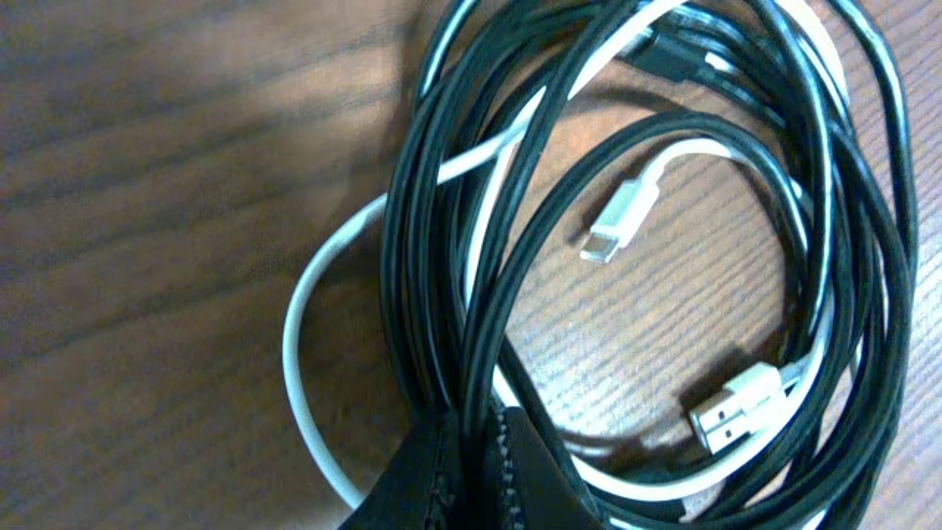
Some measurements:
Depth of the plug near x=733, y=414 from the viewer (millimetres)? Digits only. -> 123
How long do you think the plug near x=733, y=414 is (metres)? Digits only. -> 0.027
